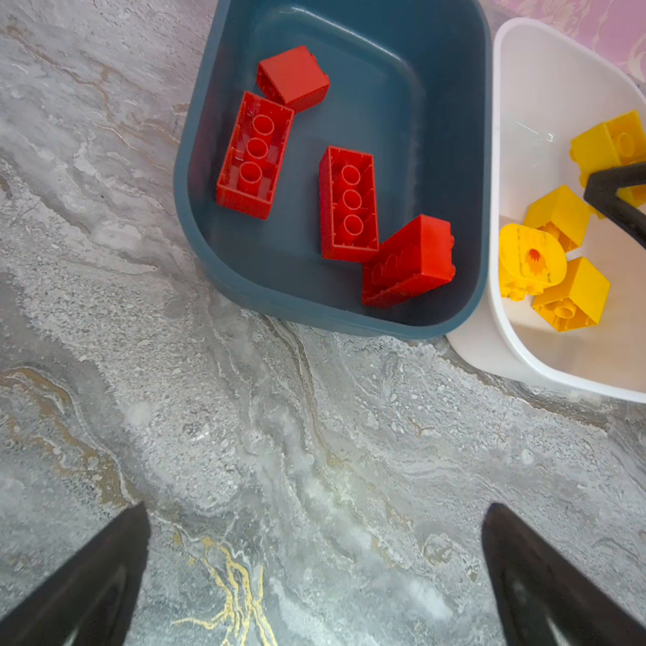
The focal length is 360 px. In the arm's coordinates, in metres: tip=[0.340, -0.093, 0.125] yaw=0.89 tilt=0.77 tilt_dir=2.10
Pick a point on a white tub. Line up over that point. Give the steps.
White tub: at (558, 90)
Spot straight below the gripper: (243, 467)
Error right in the image ~ 0.241 m
Error up in the image ~ 0.267 m
Image right, in the arm's axes = (cos(yaw), sin(yaw)) = (cos(0.89), sin(0.89)) = (0.629, 0.777)
Image up, in the arm's axes = (-sin(yaw), cos(yaw)) = (-0.777, 0.629)
Move = error right * image right + error up * image up = 0.241 * (0.629, 0.777) + 0.267 * (-0.777, 0.629) = (-0.056, 0.355) m
Target = tip + move = (0.340, -0.093) + (-0.056, 0.355) = (0.284, 0.262) m
Length of the move = sqrt((-0.056)**2 + 0.355**2) = 0.359 m
Lined up to begin with (within 0.02 m)? 0.359 >= 0.02, so no
